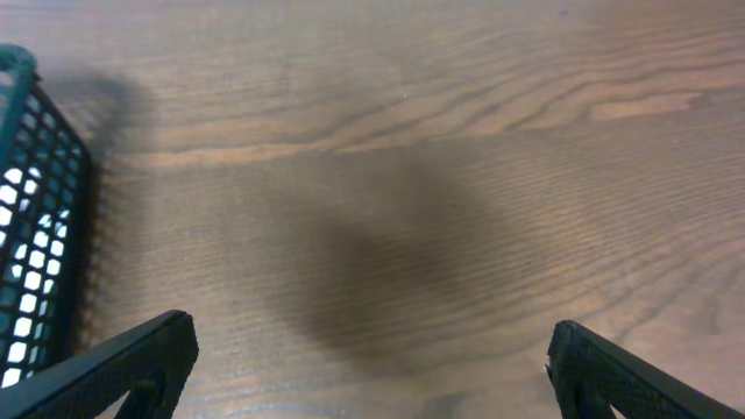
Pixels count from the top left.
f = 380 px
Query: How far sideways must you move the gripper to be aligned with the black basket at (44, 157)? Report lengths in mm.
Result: 198 mm to the left
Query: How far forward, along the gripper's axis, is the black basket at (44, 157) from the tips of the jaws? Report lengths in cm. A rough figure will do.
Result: 15 cm
